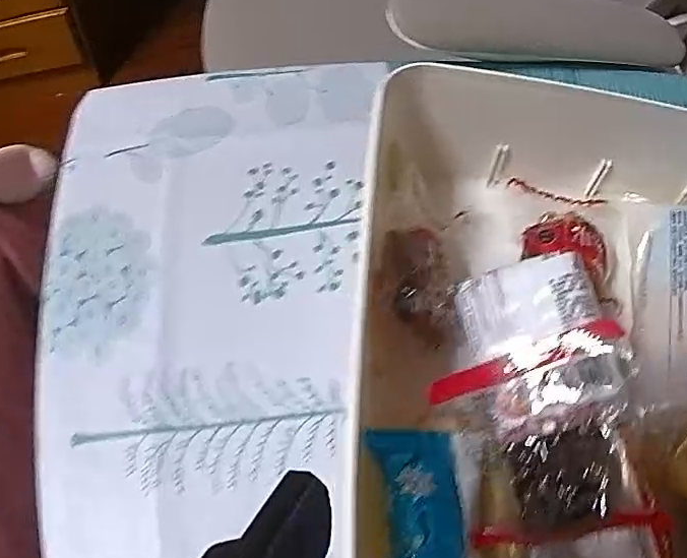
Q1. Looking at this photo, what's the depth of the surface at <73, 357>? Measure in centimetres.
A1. It's 30.7 cm away.

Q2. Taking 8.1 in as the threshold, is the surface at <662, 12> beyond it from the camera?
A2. yes

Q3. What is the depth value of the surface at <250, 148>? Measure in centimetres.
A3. Somewhere near 35.4 cm.

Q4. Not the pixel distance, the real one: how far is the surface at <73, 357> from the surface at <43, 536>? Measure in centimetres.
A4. Estimated: 9.1 cm.

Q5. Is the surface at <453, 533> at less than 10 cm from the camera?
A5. no

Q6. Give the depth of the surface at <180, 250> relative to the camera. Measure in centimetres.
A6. The depth is 32.9 cm.

